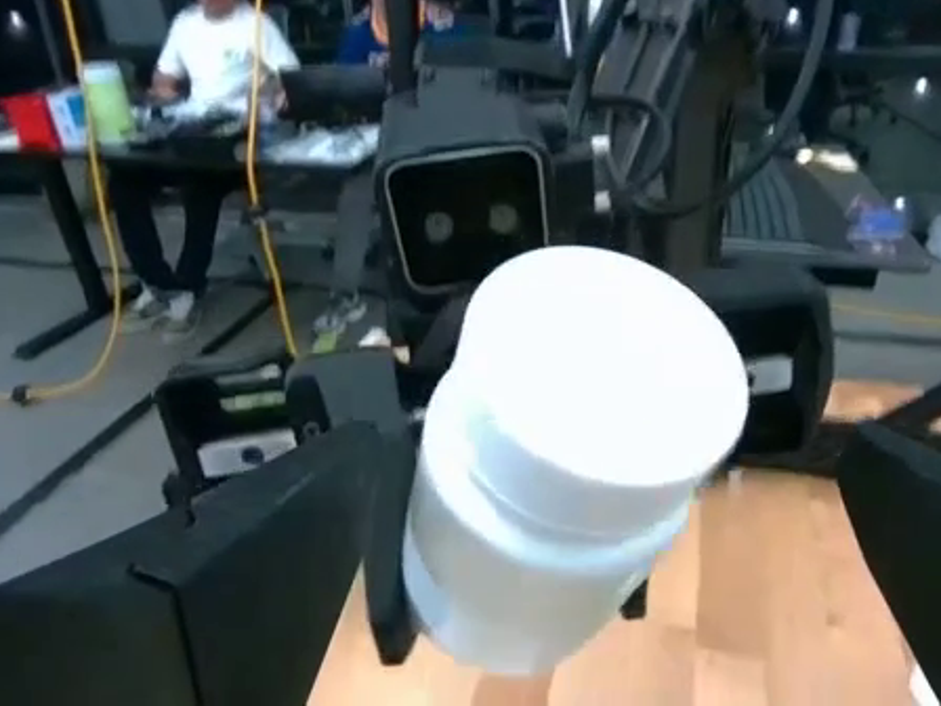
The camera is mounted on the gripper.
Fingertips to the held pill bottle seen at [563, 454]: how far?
Something like 3.5 cm.
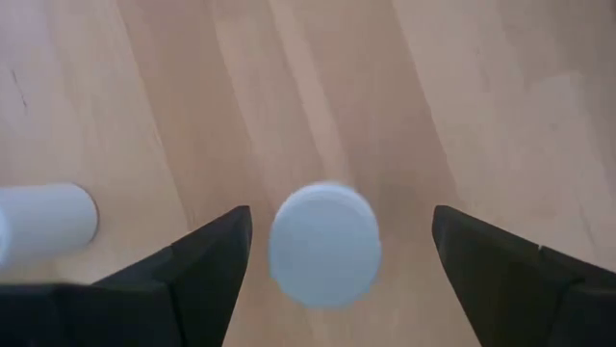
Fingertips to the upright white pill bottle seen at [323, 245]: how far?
Something like 1.7 cm.
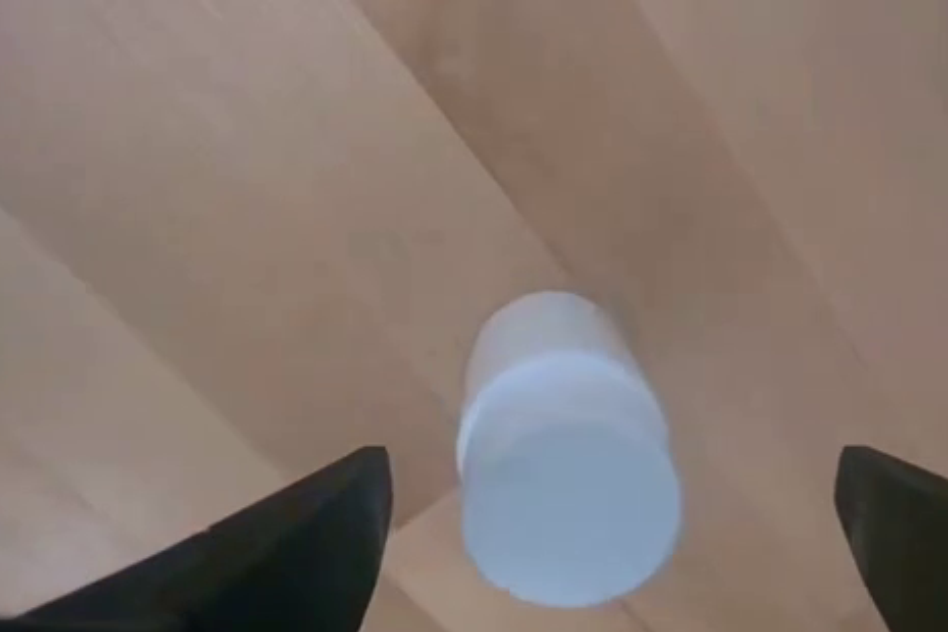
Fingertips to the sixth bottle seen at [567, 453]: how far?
Something like 2.2 cm.
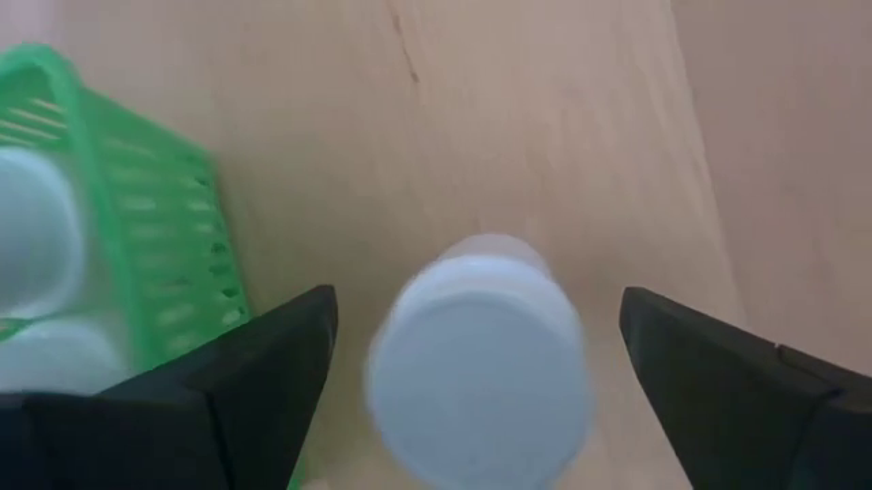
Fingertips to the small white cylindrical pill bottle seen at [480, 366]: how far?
Something like 4.0 cm.
